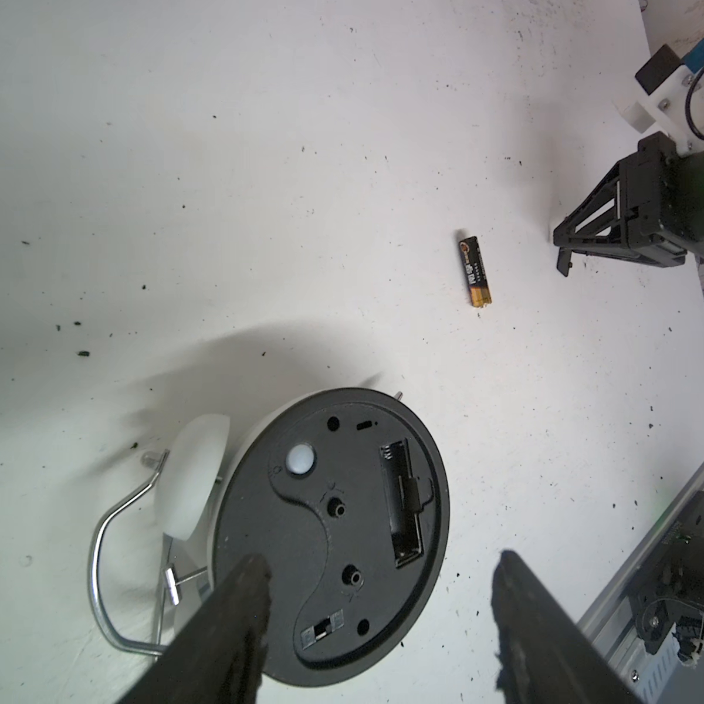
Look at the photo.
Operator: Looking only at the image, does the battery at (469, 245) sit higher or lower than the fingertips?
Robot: higher
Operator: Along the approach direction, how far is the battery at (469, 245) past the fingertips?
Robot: 23.5 centimetres
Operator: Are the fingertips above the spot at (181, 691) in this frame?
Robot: yes
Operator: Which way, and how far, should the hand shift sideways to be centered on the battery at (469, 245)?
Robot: right by 6.6 centimetres
